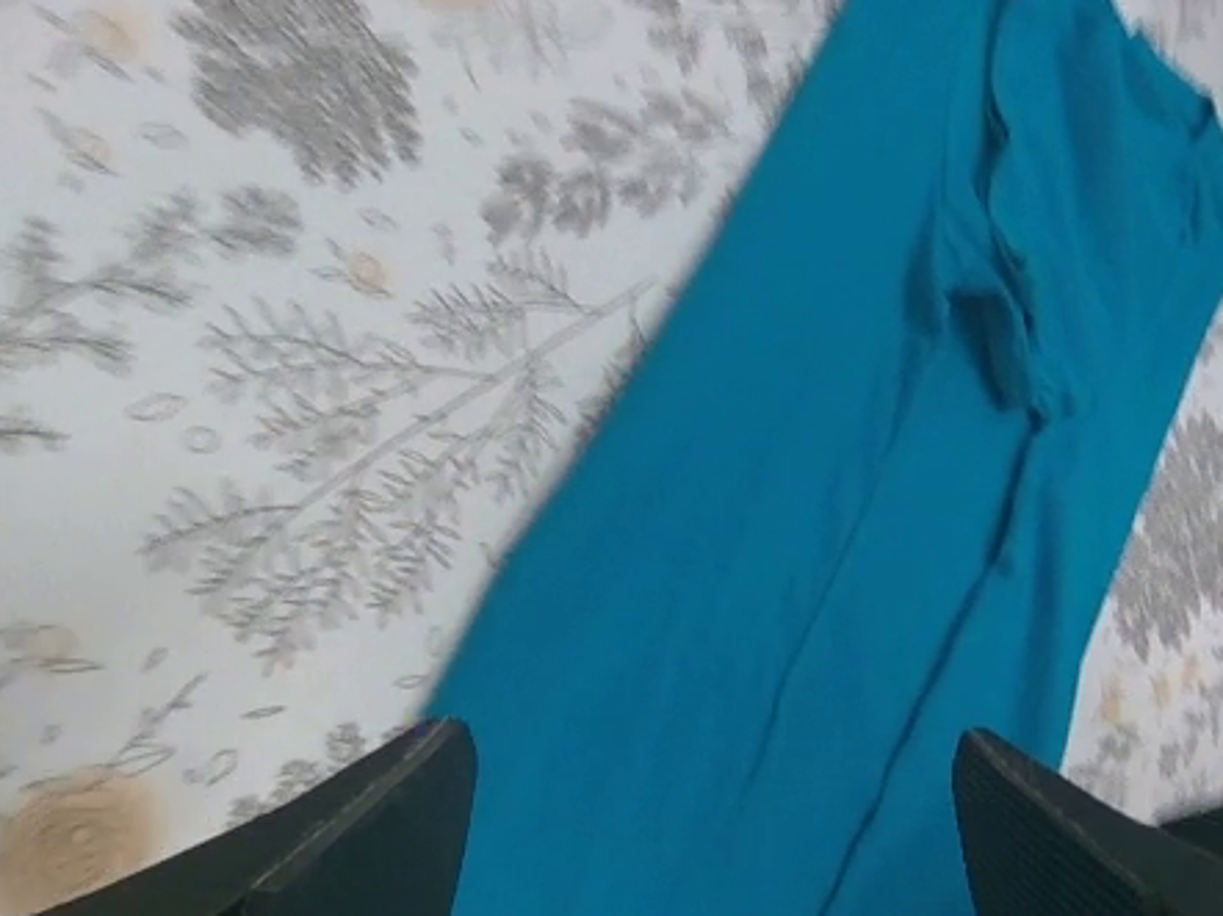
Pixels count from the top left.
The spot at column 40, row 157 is 0.0 cm above the bed.
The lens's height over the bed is 26.1 cm.
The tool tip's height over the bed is 14.4 cm.
